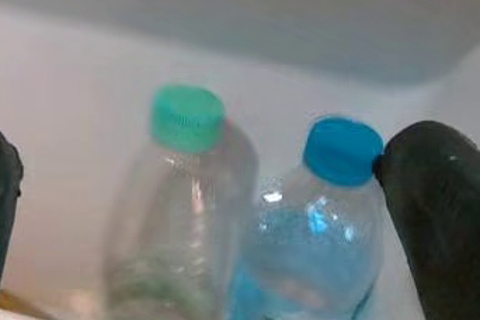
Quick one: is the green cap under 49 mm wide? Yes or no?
Yes.

